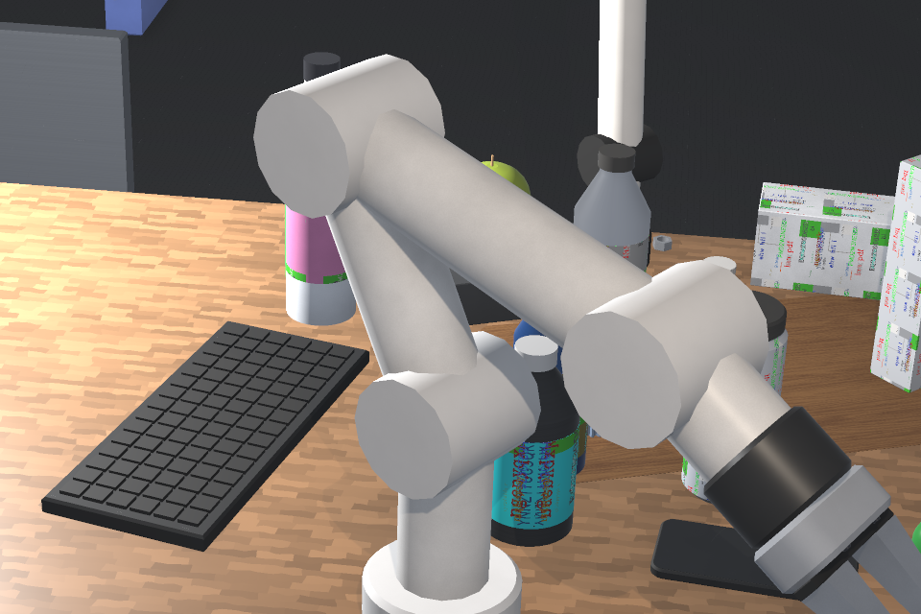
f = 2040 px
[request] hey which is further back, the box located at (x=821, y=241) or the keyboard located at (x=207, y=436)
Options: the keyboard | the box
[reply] the box
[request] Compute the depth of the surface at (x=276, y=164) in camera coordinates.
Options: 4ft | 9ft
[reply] 4ft
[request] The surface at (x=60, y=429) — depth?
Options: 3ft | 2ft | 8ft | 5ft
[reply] 5ft
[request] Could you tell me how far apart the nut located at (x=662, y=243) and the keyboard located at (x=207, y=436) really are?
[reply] 2ft
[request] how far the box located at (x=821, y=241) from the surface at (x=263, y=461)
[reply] 2ft
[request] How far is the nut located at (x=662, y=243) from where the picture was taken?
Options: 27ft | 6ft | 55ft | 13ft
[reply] 6ft
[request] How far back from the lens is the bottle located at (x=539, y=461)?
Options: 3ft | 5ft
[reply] 5ft
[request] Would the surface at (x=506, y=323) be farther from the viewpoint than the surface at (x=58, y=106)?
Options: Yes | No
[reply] No
